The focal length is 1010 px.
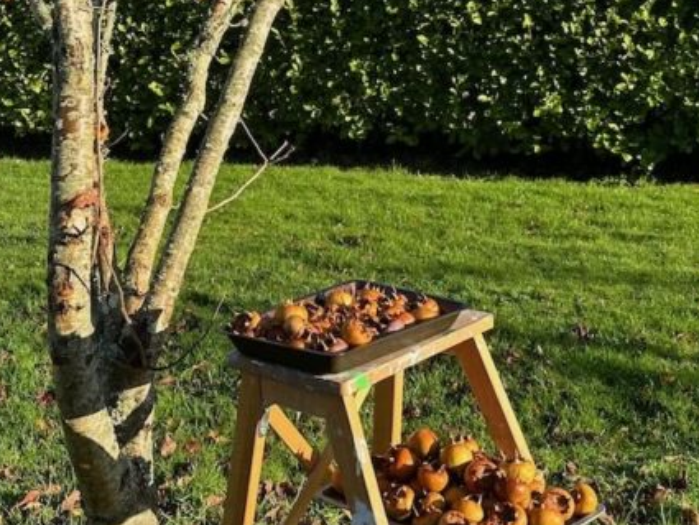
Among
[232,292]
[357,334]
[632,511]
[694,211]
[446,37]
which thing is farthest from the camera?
[446,37]

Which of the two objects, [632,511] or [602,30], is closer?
[632,511]

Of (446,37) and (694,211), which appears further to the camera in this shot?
(446,37)

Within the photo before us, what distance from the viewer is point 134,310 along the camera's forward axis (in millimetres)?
2870

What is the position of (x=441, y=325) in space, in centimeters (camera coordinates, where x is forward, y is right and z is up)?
(240, 21, -14)

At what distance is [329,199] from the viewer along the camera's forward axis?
799cm

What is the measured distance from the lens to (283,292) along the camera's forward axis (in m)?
5.94

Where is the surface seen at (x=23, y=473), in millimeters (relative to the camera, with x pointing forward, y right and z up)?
(4054, -1311, -841)

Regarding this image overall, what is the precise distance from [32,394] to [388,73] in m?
5.10

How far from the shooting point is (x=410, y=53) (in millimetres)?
8800

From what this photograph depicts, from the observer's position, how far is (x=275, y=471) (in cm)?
407

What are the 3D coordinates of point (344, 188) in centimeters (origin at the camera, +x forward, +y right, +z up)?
(834, -5, 62)

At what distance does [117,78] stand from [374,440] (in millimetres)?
7688

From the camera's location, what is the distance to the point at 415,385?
481 centimetres

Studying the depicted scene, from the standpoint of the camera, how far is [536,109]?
839 cm

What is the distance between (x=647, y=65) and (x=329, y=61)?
2.73 metres

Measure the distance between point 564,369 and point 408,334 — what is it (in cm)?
268

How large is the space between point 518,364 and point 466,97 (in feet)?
14.1

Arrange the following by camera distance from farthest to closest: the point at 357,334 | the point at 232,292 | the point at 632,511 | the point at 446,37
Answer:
the point at 446,37
the point at 232,292
the point at 632,511
the point at 357,334

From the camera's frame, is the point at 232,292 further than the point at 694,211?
No

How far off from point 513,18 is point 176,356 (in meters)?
4.69

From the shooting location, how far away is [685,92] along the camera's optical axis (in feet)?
26.3

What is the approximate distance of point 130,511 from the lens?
9.46 feet
